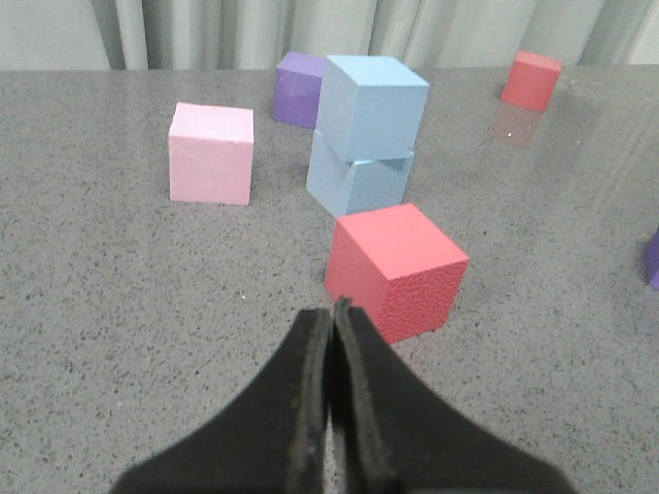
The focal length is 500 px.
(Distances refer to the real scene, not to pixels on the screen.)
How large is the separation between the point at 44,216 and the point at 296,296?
0.19 metres

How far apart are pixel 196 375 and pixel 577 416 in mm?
220

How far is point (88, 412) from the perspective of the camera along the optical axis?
25.4 cm

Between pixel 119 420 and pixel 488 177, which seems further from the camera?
pixel 488 177

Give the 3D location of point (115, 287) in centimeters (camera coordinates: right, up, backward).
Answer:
(-13.6, -4.0, -32.3)

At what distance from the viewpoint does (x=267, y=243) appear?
0.38 meters

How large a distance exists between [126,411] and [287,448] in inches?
8.93

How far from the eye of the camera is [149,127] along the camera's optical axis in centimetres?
50.1

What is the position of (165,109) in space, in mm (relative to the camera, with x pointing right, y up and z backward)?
(-175, 121, -538)

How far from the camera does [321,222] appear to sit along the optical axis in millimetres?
413

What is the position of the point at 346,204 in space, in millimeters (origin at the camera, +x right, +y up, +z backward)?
(13, 16, -402)

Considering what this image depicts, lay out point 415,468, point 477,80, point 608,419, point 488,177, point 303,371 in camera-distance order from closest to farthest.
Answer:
point 415,468 → point 303,371 → point 608,419 → point 488,177 → point 477,80

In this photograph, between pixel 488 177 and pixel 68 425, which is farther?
pixel 488 177

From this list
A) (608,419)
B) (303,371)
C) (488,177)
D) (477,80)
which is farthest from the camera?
(477,80)

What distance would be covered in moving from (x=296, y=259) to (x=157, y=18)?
417 mm

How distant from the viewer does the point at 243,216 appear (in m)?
0.40

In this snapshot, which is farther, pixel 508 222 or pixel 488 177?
pixel 488 177

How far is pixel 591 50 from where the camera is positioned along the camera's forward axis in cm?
100.9

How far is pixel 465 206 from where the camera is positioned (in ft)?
1.54

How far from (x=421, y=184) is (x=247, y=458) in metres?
0.45

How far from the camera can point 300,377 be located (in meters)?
0.09

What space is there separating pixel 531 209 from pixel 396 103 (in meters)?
0.20

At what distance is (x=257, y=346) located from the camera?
0.30m
